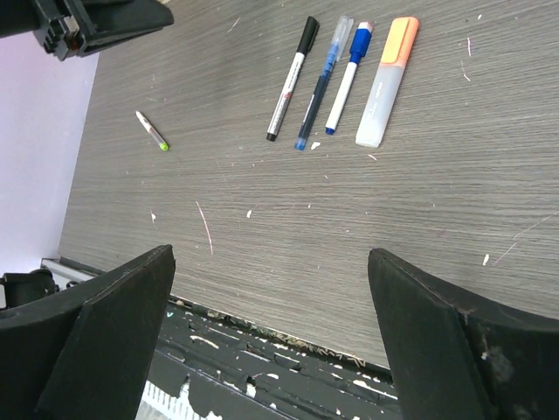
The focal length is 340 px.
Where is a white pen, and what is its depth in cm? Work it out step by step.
Position in the image: (363, 34)
Edge pixels: (328, 134), (368, 22)
Size in pixels = sqrt((368 - 328)**2 + (134 - 22)**2) = 119 px
Real size ~ 11.2 cm
Distance from the camera = focal length * real size / size in pixels = 340 * 11.2 / 119 = 32.0 cm
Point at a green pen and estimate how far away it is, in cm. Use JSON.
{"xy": [150, 129], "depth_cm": 54.3}
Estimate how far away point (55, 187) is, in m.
0.736
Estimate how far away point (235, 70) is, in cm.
44.9
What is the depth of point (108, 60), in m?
0.701
